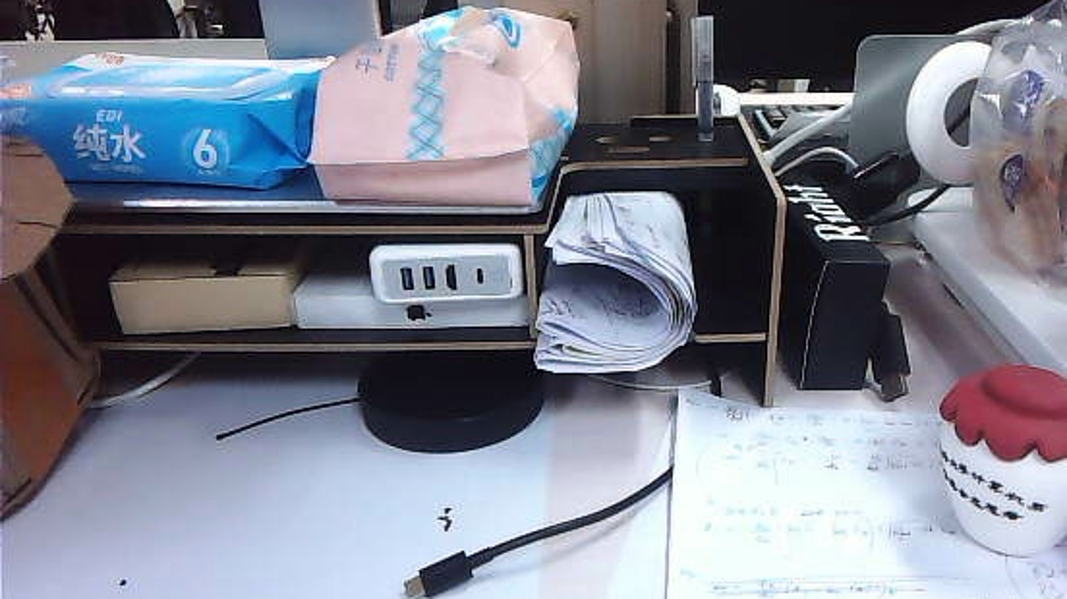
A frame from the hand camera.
At full length, the monitor stand at pixel <449, 404> measures close to 9 centimetres.
Between the shelf at pixel <629, 145> and the monitor stand at pixel <449, 404>, the one more in the foreground is the monitor stand.
